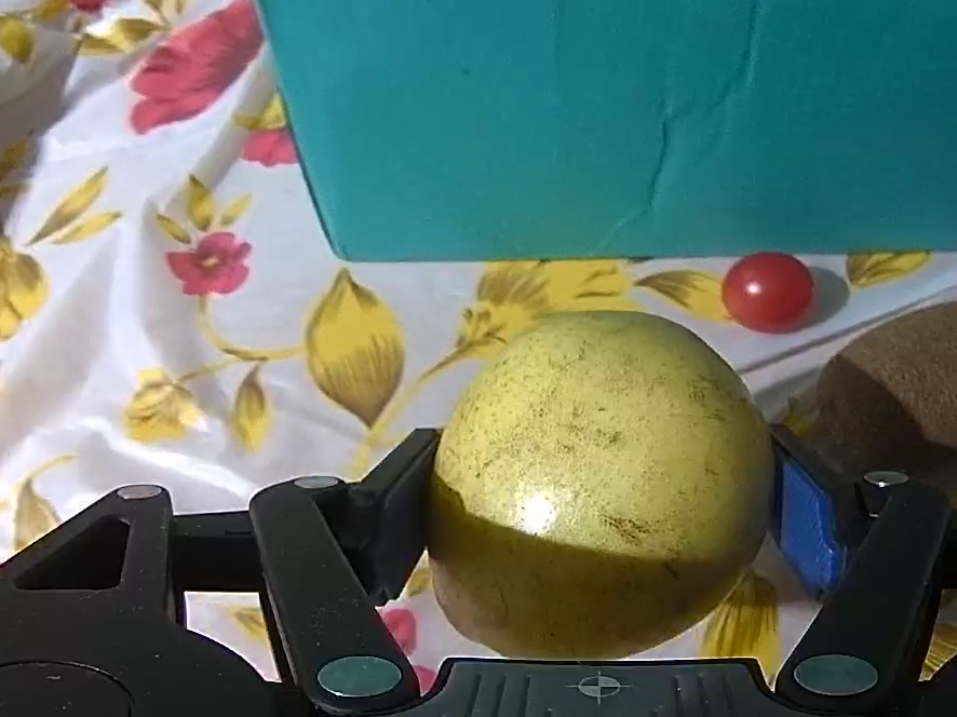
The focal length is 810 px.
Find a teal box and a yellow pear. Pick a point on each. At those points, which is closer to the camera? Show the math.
Teal box: at (573, 3), depth ≈ 18.6 cm
Yellow pear: at (603, 481), depth ≈ 10.8 cm
Comparison: 10.8 < 18.6
Closer: yellow pear
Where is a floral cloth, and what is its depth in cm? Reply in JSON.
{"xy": [32, 267], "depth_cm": 25.7}
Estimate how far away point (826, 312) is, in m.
0.25
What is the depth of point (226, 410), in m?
0.22
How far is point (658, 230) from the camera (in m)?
0.25
